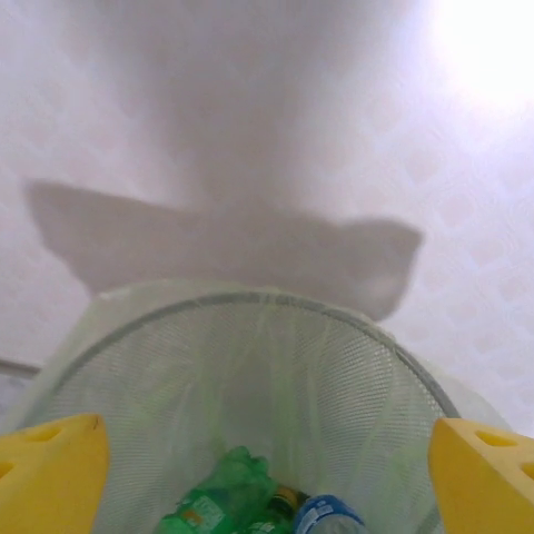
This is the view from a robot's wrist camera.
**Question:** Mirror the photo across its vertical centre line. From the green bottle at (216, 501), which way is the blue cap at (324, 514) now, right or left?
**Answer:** left

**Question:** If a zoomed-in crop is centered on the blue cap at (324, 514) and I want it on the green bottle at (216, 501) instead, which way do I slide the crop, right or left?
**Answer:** left

